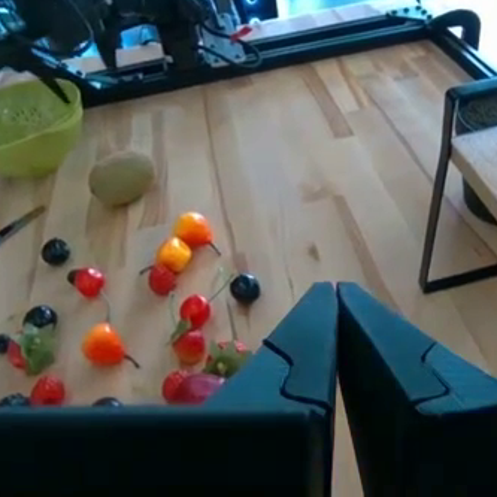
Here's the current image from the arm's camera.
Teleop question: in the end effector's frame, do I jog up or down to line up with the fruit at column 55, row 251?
In the gripper's own frame, pointing straight at the fruit at column 55, row 251 requires the gripper to move down.
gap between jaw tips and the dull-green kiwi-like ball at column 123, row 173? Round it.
My estimate: 44 cm.
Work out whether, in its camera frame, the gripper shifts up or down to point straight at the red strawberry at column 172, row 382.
Shift down, then it points at the red strawberry at column 172, row 382.
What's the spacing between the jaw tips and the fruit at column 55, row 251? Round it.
approx 42 cm
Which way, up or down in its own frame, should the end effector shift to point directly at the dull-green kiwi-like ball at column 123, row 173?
In the end effector's frame, pointing straight at the dull-green kiwi-like ball at column 123, row 173 requires the gripper to move down.
